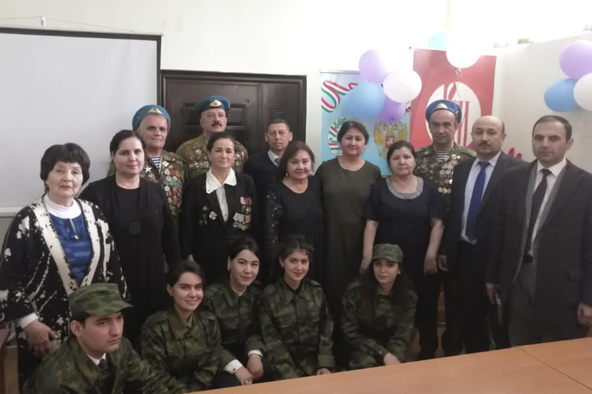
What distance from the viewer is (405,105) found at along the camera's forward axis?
3.63 m

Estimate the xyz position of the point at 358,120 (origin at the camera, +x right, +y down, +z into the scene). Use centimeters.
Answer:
(49, -59, 366)

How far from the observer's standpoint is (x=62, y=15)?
10.6 ft

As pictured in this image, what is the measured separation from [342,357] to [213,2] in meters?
2.67

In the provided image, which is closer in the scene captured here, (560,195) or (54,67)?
(560,195)

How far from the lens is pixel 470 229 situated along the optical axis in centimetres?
260

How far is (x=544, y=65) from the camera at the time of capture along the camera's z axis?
11.9ft

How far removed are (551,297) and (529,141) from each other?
6.65 feet

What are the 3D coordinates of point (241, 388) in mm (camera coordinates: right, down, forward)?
(-160, 568, 1396)

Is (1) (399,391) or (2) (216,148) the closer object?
(1) (399,391)

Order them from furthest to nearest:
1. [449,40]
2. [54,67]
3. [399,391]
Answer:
[449,40] > [54,67] > [399,391]

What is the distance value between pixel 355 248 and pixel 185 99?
5.79 ft

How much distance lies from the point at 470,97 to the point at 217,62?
6.80 feet

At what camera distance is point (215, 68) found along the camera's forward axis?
11.8 feet

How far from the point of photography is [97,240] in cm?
195

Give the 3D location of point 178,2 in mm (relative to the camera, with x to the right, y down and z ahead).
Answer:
(-858, -1425, 3451)

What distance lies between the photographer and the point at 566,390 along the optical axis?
1401 millimetres

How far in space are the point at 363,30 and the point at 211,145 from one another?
6.60ft

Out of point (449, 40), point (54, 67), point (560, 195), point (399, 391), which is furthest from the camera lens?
point (449, 40)

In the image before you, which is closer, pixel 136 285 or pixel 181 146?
pixel 136 285

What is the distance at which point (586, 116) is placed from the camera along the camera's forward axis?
3.16m

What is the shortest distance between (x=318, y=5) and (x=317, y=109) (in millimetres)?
814

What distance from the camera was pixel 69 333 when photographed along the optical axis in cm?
182
